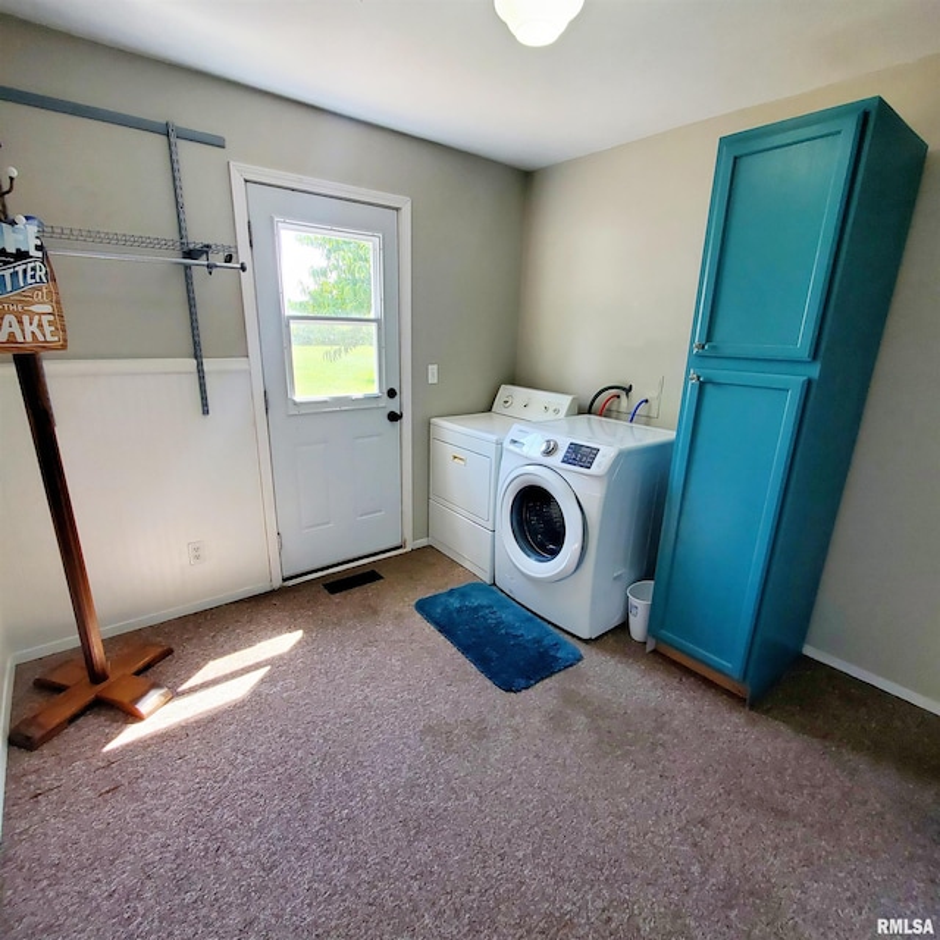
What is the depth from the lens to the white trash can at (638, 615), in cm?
224.6
